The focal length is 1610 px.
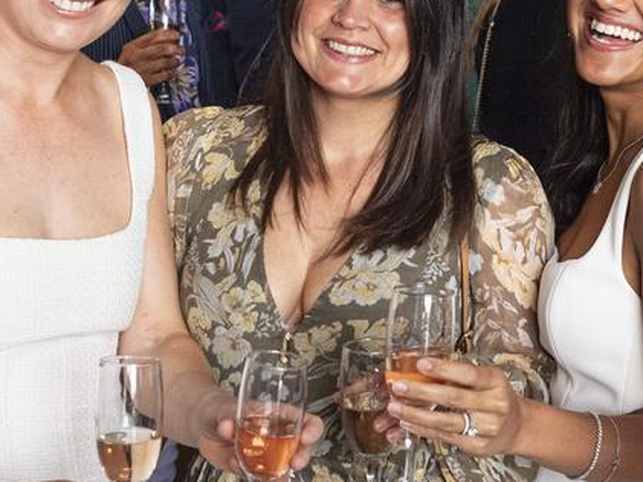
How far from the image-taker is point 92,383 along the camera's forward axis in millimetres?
2046

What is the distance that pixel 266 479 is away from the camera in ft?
6.01

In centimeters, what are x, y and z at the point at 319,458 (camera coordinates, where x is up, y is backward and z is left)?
(-29, -216, 0)

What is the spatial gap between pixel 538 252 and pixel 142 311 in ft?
1.79

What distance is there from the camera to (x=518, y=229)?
7.29ft

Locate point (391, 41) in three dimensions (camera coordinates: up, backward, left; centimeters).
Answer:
(28, -229, -10)

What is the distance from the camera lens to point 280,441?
1789 millimetres

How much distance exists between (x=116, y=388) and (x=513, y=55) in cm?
231

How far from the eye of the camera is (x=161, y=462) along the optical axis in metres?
2.67

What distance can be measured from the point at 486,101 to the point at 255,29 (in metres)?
0.78

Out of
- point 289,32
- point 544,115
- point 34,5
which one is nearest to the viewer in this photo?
point 34,5

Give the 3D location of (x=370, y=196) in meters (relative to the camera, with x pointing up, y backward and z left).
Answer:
(0.06, -2.27, -0.07)

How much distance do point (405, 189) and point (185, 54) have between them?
6.33 feet

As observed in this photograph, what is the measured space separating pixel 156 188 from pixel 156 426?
52 cm

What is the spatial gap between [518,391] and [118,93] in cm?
67

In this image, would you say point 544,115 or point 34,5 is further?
point 544,115

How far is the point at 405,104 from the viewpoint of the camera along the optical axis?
7.65ft

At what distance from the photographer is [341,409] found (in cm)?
189

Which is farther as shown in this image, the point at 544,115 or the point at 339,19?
the point at 544,115

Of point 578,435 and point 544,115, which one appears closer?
point 578,435

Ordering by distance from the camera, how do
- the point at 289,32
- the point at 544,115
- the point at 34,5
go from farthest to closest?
the point at 544,115 → the point at 289,32 → the point at 34,5

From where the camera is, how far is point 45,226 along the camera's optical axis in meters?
2.00

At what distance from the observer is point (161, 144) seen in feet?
7.21
